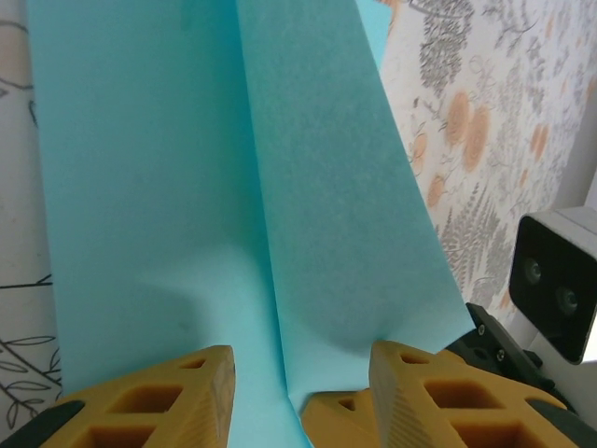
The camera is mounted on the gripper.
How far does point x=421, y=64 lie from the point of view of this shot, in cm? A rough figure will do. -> 15 centimeters
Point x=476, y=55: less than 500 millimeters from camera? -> Yes
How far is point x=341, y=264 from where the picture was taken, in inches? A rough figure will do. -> 4 inches
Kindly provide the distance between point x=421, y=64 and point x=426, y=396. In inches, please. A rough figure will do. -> 5 inches
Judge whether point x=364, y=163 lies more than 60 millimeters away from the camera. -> Yes
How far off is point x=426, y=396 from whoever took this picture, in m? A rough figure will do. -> 0.06 meters
